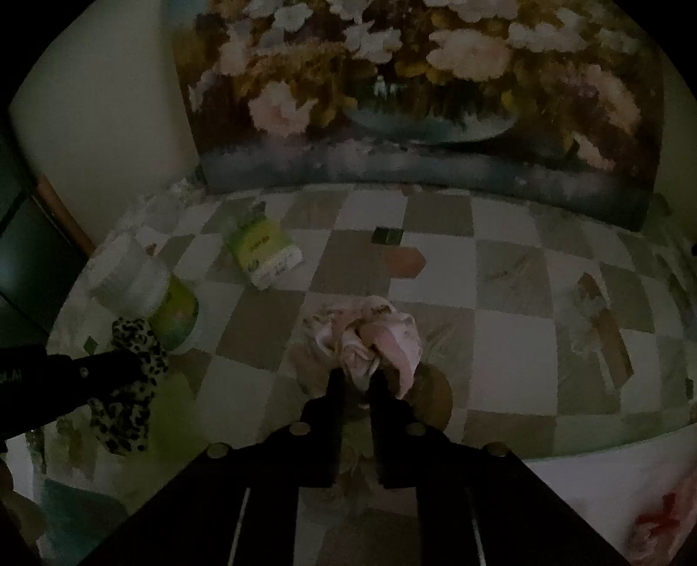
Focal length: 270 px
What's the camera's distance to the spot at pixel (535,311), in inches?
About 5.9 inches.
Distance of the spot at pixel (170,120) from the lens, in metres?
The camera is 0.314 metres from the spot at pixel (170,120).
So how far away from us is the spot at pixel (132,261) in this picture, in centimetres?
It's roughly 12.6 centimetres from the lens.
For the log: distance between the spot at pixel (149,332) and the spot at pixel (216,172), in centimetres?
About 27.2 centimetres.
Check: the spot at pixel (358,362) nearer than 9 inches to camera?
Yes
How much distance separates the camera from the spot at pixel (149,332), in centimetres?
12.5 centimetres.
